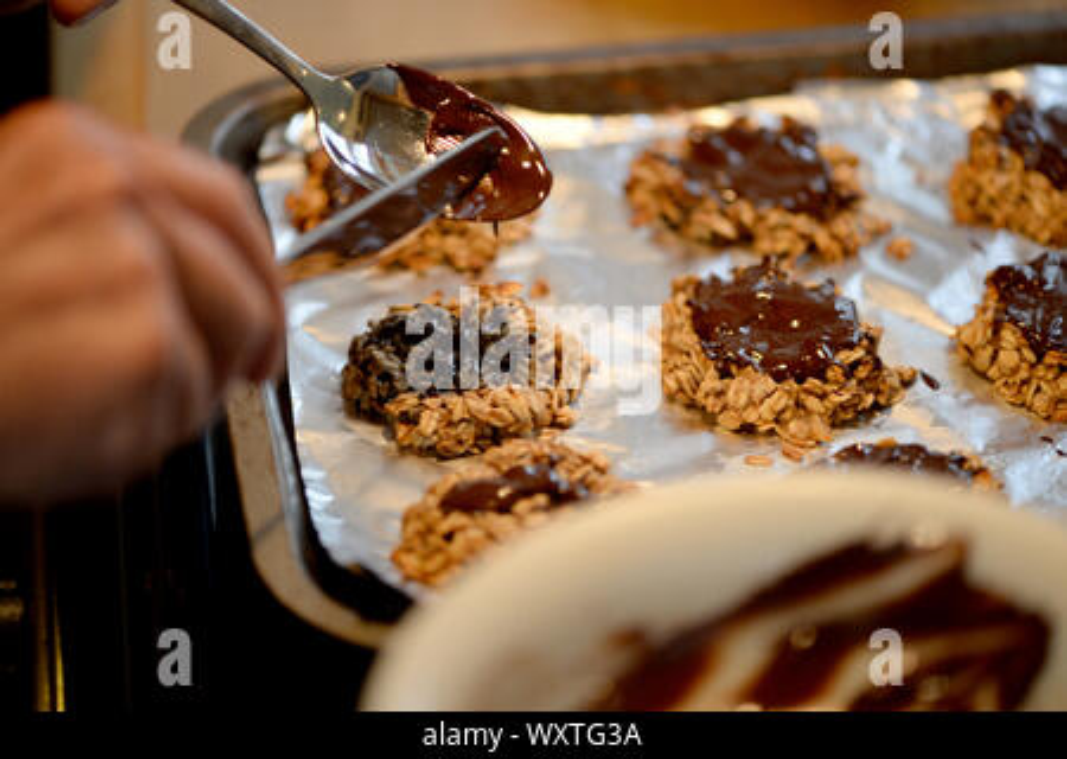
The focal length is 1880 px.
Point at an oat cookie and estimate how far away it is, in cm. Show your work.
Pixel: (755, 193)
Edges: (629, 179), (887, 224)
Span in the image = sqrt((887 - 629)**2 + (224 - 179)**2) = 262 px
True span ~ 7.2 cm
Distance = focal length * true span / span in the image = 1880 * 7.2 / 262 = 51.7 cm
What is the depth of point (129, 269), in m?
0.295
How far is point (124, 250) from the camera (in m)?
0.297
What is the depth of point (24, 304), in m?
0.293
